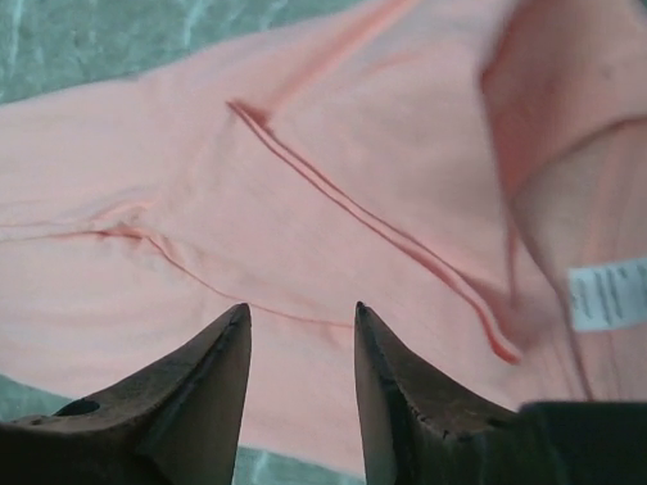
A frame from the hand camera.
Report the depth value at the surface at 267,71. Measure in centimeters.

Approximately 23.9 centimeters.

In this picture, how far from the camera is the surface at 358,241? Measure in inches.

I'd say 9.5 inches.

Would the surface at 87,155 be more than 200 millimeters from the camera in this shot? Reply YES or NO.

YES

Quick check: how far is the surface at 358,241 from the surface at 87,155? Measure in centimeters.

I get 19.1 centimeters.

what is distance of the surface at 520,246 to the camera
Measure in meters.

Estimated at 0.209 meters.

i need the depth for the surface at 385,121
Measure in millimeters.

Depth: 192 millimeters.

